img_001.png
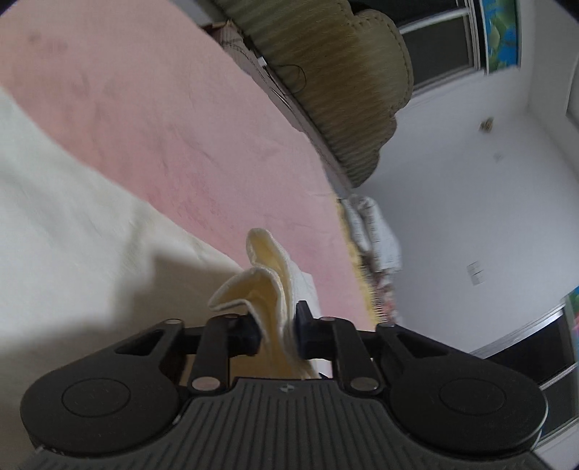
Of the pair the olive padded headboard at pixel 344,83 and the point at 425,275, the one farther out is the point at 425,275.
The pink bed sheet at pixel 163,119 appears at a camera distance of 0.8 feet.
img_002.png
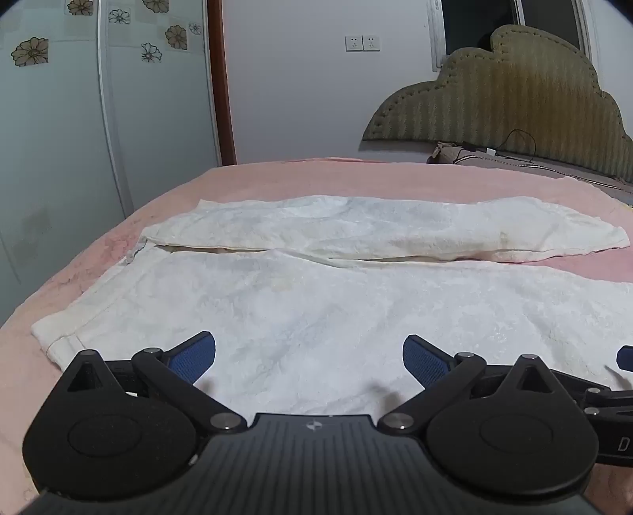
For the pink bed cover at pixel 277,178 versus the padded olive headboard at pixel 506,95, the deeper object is the padded olive headboard.
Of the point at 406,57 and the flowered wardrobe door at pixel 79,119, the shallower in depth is the flowered wardrobe door at pixel 79,119.
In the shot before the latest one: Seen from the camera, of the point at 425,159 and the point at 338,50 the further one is the point at 425,159.
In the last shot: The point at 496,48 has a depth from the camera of 3.5 feet.
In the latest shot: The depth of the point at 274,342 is 0.7 feet.
